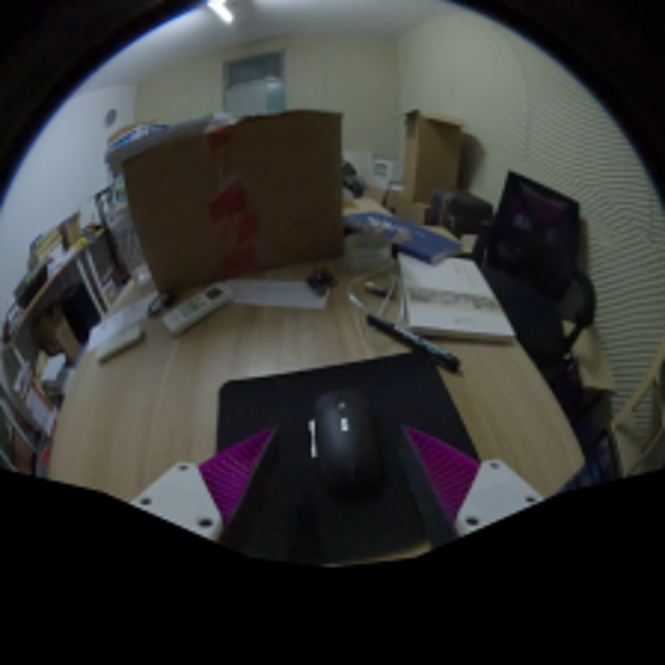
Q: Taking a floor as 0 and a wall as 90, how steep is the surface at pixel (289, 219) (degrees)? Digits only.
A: 89
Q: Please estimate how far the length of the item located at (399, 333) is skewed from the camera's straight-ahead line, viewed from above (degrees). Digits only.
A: 45
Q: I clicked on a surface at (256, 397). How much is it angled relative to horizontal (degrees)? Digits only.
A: 3
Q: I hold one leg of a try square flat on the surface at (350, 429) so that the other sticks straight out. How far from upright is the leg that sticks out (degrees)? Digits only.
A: 3
